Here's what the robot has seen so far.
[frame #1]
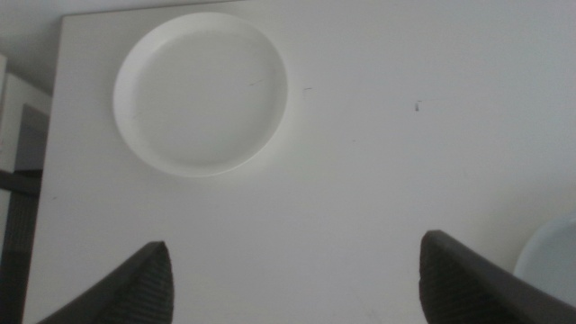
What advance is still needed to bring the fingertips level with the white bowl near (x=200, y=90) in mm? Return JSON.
{"estimate_mm": 343}
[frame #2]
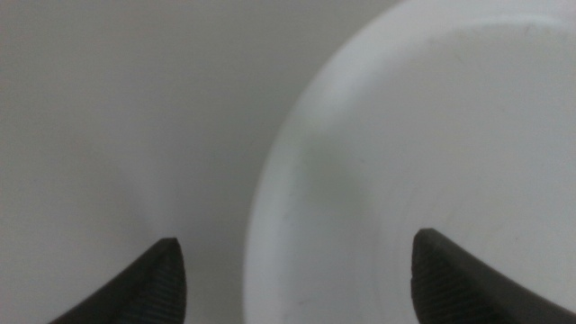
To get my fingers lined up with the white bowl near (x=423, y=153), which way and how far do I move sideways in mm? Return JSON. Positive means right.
{"right_mm": 50}
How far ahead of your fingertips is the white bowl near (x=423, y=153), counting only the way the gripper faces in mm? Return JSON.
{"estimate_mm": 52}
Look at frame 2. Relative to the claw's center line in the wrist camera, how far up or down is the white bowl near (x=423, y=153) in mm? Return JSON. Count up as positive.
{"up_mm": 17}
